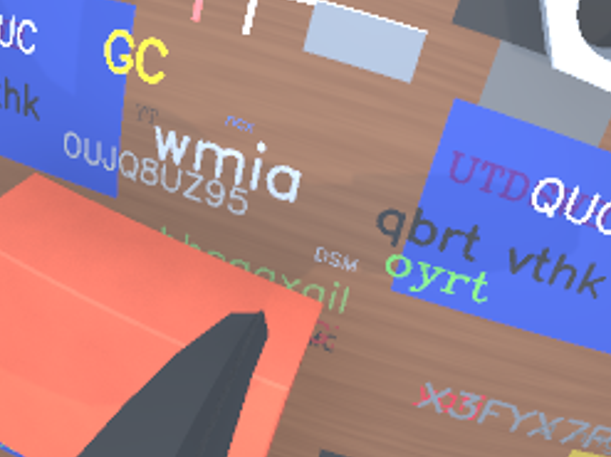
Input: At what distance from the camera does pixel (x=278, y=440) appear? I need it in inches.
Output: 8.2
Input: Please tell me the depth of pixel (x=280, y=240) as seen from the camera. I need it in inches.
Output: 6.6
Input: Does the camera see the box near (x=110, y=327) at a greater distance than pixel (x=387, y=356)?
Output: no
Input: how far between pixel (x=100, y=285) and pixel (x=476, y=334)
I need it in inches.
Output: 4.1
